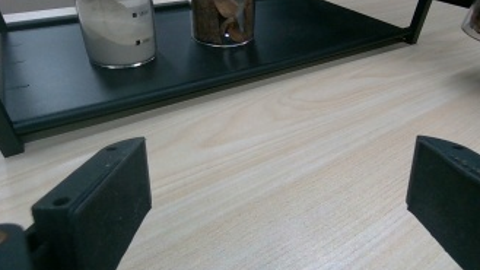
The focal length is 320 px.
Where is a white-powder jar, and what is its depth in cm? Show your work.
Location: (113, 12)
Opposite edges: (78, 13), (152, 3)
Apparent span = sqrt((152 - 78)**2 + (13 - 3)**2) = 75 px
Physical span ~ 5.4 cm
Depth = focal length * physical span / apparent span = 320 * 5.4 / 75 = 23.0 cm
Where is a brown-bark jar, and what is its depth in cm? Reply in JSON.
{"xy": [225, 3], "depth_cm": 28.3}
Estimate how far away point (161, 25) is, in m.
0.344
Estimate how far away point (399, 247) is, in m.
0.147
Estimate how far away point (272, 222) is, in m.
0.155
